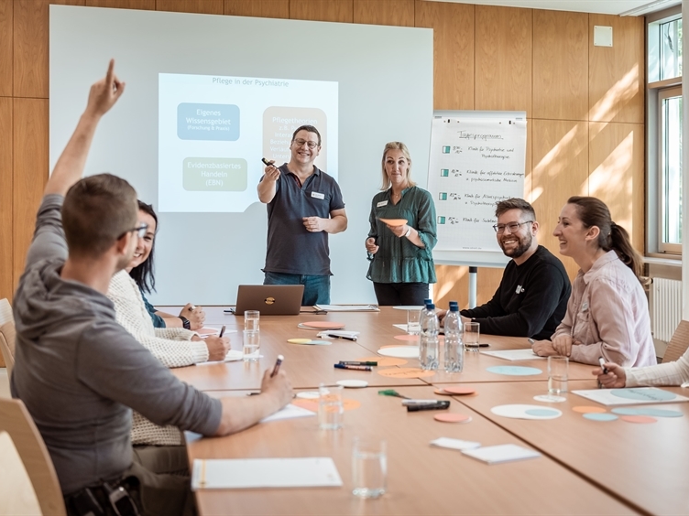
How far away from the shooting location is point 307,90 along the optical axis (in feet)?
21.7

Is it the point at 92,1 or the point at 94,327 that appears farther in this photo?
the point at 92,1

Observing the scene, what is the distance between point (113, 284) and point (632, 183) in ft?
20.6

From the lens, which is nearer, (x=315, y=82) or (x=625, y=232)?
(x=625, y=232)

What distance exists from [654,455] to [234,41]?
5537 millimetres

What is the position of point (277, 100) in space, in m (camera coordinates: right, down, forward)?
(-0.58, -1.36, 6.54)

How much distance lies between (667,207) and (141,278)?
5.72 meters

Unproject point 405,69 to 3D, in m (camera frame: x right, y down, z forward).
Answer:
(0.55, -1.70, 6.78)

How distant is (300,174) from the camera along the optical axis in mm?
5319

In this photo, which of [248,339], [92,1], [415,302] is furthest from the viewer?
[92,1]

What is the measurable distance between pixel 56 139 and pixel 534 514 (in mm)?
5719

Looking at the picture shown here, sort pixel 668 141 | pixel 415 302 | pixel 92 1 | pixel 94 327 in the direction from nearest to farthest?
pixel 94 327
pixel 415 302
pixel 92 1
pixel 668 141

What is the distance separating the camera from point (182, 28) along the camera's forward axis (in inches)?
251

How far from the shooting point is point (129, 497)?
5.66 feet

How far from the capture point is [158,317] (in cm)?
348

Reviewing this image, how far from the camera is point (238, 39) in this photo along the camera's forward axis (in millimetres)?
6479

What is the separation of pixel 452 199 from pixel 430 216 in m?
1.67

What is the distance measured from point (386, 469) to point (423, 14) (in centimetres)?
609

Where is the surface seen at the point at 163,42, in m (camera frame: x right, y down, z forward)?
(-1.51, -1.80, 6.34)

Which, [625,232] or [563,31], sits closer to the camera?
[625,232]

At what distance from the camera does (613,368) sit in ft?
7.86

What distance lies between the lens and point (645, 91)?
24.5ft

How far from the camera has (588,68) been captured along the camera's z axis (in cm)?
735
